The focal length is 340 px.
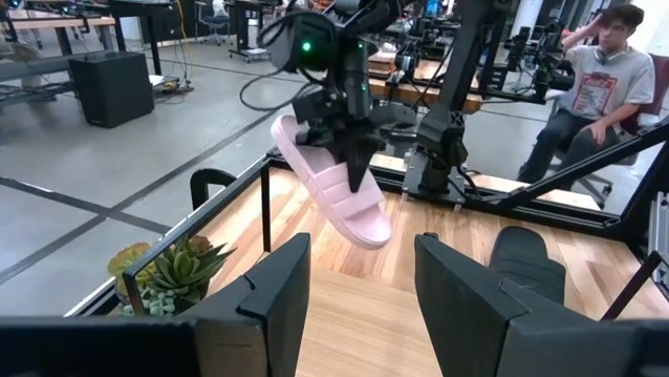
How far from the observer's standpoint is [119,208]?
213.6 centimetres

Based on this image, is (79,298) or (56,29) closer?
(79,298)

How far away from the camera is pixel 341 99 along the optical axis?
41.2 cm

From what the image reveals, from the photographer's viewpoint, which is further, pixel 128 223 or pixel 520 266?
pixel 128 223

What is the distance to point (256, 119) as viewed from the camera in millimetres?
3758

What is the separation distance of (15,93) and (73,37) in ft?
2.647

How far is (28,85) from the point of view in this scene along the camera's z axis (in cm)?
326.2

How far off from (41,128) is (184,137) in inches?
48.82

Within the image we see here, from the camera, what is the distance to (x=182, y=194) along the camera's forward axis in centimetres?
233.3

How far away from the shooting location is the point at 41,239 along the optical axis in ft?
6.023

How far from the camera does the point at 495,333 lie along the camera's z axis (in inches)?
2.44

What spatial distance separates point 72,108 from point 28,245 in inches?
93.58

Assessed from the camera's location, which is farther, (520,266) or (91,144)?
(91,144)

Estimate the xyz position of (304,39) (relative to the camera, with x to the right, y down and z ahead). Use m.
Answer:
(-0.035, -0.174, 0.397)

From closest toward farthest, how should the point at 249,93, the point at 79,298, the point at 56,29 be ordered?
the point at 79,298, the point at 56,29, the point at 249,93

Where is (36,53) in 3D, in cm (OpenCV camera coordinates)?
(-274.2, -124.4, 312.2)

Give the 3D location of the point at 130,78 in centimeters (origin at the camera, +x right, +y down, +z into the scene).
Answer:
(-195.4, -105.5, 324.8)

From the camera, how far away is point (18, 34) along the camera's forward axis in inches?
121.97

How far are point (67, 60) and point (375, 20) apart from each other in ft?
12.287

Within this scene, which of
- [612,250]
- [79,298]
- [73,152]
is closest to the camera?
[612,250]

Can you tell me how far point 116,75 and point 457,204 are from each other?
3462 millimetres

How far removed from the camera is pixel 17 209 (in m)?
2.049

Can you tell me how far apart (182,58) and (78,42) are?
170.3 centimetres
